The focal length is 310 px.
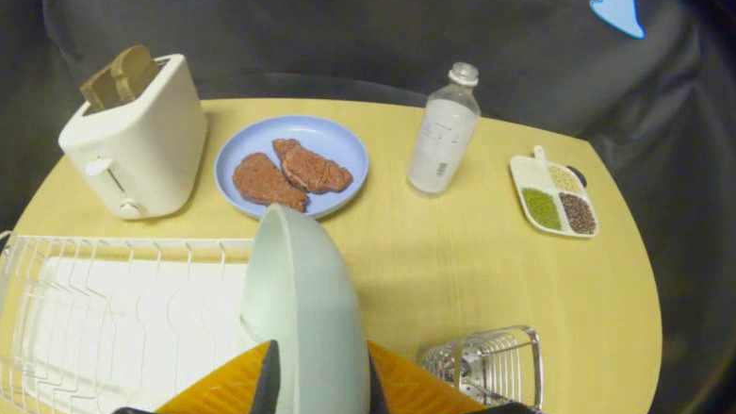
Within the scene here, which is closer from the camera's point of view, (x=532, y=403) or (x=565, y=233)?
(x=532, y=403)

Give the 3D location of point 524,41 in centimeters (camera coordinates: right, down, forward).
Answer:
(32.6, -37.9, 46.9)

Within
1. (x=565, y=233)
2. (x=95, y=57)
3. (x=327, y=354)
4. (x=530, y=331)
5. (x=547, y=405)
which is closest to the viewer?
(x=327, y=354)

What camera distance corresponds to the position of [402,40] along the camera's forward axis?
0.523 meters

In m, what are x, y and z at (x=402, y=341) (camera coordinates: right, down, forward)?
(0.037, 0.147, 0.270)

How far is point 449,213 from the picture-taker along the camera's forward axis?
1.255 ft

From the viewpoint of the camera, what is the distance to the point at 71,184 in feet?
1.097

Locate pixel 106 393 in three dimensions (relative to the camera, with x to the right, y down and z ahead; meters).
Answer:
(-0.253, 0.214, 0.163)

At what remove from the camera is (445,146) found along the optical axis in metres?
0.326

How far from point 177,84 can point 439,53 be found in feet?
1.572

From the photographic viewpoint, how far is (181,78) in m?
0.323

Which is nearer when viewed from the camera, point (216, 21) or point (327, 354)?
point (327, 354)

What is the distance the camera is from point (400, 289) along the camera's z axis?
0.306m

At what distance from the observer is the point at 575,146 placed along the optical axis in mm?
567

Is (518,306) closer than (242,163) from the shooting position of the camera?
Yes

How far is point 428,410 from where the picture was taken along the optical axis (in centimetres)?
7.6

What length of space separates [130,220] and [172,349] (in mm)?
210

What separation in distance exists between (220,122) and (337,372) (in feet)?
1.659

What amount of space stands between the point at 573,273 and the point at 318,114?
0.483 metres

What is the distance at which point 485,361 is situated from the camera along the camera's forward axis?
26.1 cm

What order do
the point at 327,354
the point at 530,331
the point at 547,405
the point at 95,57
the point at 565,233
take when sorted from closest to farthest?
the point at 327,354 → the point at 530,331 → the point at 547,405 → the point at 565,233 → the point at 95,57

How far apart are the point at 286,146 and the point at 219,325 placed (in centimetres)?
28.2

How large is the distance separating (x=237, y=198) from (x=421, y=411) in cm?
33.4
